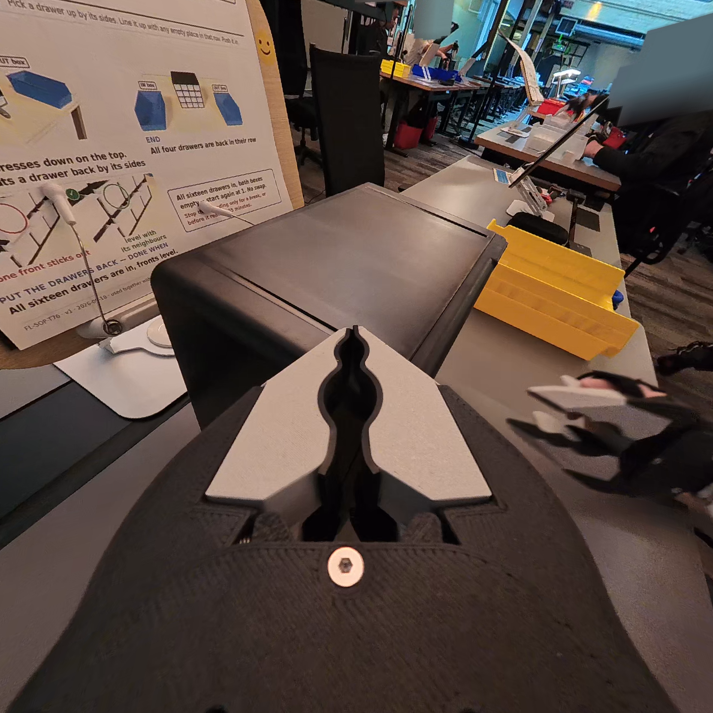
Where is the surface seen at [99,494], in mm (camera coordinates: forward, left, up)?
(269, 230, -123)

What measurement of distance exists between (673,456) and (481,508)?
0.946ft

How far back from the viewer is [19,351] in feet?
0.642

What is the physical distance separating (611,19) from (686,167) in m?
5.937

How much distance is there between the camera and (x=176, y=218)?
0.259 m

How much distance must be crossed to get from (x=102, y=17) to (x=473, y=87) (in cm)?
584.2

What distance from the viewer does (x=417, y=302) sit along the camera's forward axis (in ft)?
0.620

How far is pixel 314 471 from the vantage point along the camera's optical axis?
0.070 m

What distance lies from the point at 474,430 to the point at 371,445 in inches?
1.09

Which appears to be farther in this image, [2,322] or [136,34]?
[136,34]

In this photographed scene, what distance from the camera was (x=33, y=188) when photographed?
7.30 inches

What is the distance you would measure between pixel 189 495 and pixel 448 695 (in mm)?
56

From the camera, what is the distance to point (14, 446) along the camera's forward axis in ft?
0.922

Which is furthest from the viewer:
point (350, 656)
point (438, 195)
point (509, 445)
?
point (438, 195)

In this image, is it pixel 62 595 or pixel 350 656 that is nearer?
pixel 350 656

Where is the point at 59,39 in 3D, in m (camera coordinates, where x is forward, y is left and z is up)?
(0.180, 0.177, 0.189)

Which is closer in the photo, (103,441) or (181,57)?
(181,57)

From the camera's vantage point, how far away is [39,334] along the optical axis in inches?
7.75

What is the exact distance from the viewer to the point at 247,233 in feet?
0.674

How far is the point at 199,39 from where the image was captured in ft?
0.795

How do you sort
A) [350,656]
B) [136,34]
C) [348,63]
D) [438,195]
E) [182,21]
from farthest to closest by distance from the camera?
[438,195], [348,63], [182,21], [136,34], [350,656]

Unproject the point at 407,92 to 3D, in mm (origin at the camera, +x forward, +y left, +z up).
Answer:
(3677, -624, 3206)

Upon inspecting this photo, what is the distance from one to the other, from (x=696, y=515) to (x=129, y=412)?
26.64 inches
